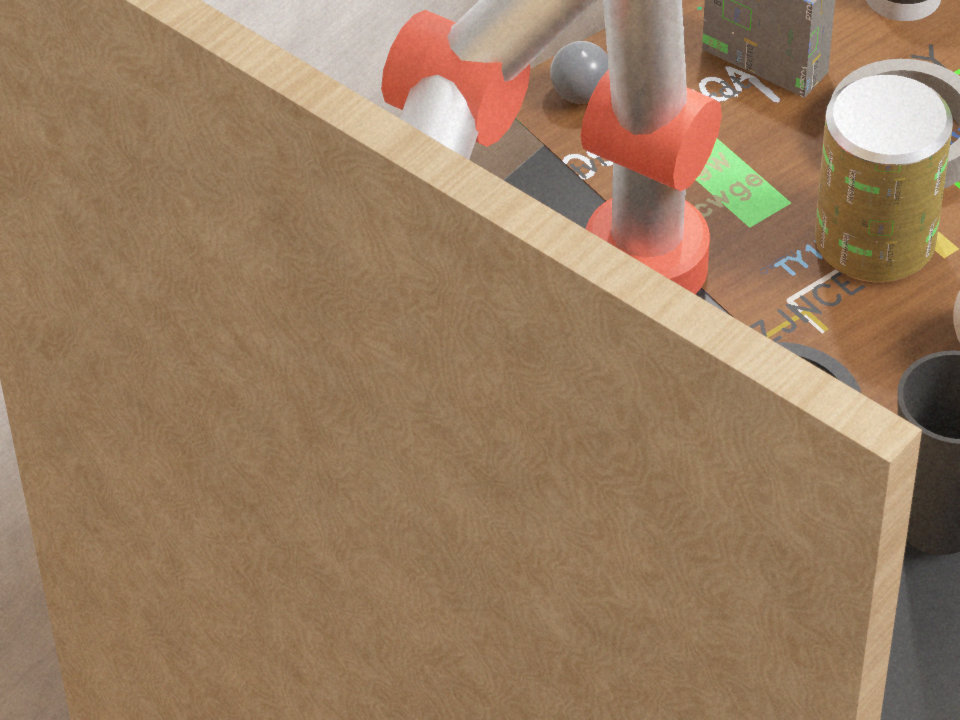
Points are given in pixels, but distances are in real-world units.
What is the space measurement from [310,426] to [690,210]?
0.51m

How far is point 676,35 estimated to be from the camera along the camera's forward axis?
1.71 metres

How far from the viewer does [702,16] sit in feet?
6.67

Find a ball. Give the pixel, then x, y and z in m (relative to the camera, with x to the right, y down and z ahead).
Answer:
(578, 70), at (0.062, -0.182, 1.951)

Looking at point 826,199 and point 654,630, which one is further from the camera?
point 826,199

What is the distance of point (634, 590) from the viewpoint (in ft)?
4.32

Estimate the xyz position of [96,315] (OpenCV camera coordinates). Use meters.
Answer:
(-0.186, -0.022, 1.505)

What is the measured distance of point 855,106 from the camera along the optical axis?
182.0 cm

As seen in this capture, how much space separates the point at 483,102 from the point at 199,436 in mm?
279

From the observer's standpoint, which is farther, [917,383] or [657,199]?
[657,199]

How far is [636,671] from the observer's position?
1.36m

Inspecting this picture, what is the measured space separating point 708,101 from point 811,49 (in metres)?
0.20

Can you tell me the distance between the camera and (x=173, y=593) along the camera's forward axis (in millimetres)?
1649

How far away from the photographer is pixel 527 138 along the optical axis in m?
2.65

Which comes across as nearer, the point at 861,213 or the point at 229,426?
the point at 229,426

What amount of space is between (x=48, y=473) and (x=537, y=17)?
35.8 cm

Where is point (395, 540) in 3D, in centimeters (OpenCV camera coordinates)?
(-3.9, 8.4, 143.7)

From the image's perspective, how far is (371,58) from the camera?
2387mm
